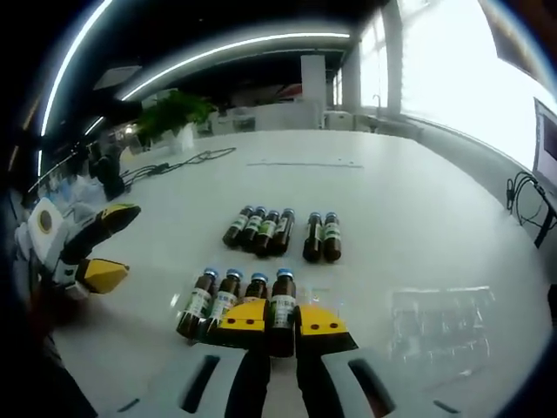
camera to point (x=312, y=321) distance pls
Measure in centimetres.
8.1 cm.
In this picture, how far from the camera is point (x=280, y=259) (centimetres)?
19.1 cm.
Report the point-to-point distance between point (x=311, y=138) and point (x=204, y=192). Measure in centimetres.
50.6 cm.
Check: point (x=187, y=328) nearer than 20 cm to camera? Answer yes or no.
Yes.
